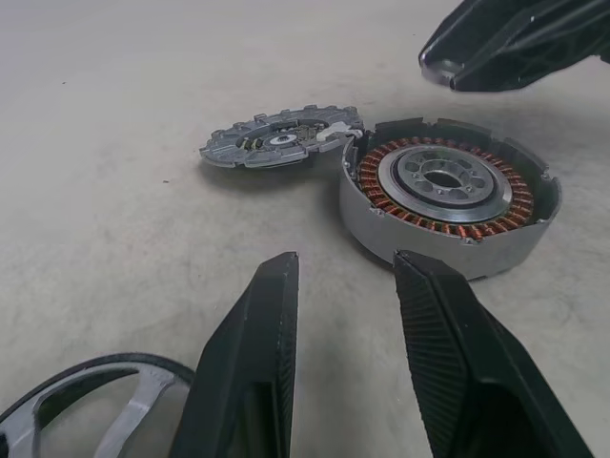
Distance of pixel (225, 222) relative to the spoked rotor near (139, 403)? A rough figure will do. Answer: About 79 mm.
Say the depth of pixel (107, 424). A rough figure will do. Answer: About 103 mm.
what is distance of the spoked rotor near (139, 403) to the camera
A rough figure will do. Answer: About 107 mm.
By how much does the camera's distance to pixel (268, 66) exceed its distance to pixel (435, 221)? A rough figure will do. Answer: About 157 mm.
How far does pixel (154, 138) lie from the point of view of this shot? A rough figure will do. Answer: About 210 mm.
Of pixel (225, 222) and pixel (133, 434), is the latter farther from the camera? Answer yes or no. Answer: No.
